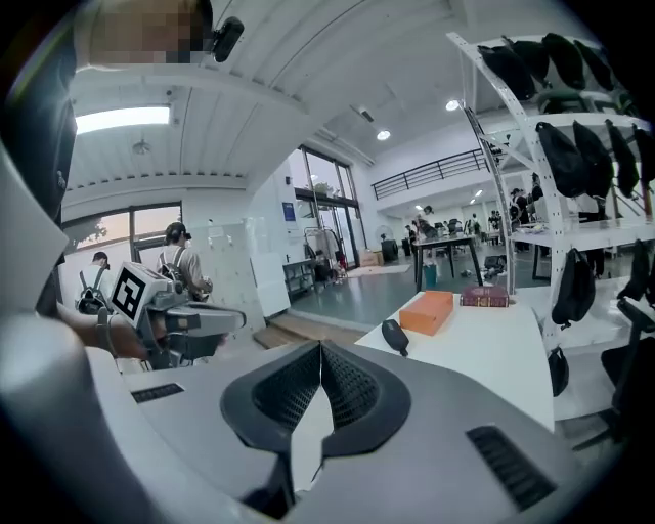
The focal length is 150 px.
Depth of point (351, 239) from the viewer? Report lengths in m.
5.380 meters

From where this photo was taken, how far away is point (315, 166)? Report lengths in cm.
454.7 centimeters

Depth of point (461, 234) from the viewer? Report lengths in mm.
1379 millimeters

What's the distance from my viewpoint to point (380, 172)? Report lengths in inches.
237.4 inches

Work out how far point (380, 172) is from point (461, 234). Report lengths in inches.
235.0 inches

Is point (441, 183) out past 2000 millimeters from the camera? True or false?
True

